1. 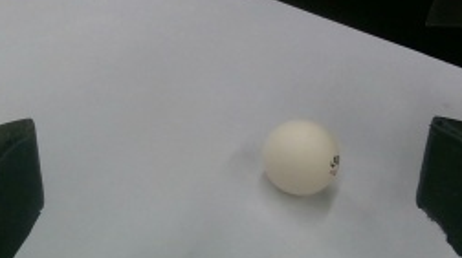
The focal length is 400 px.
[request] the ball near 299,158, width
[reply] roughly 38 mm
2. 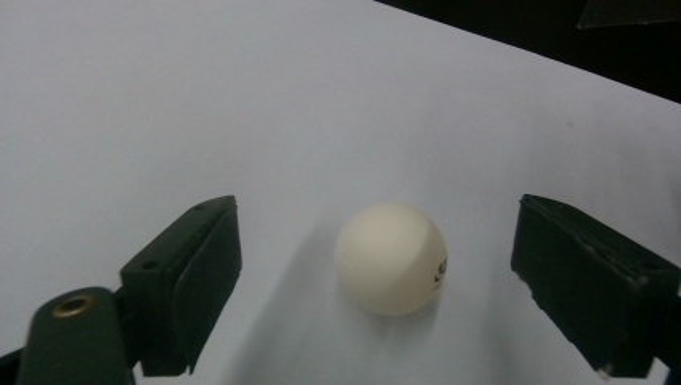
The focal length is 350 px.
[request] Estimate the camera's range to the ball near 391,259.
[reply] Depth: 110 mm.
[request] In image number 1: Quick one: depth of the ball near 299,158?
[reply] 198 mm or so.
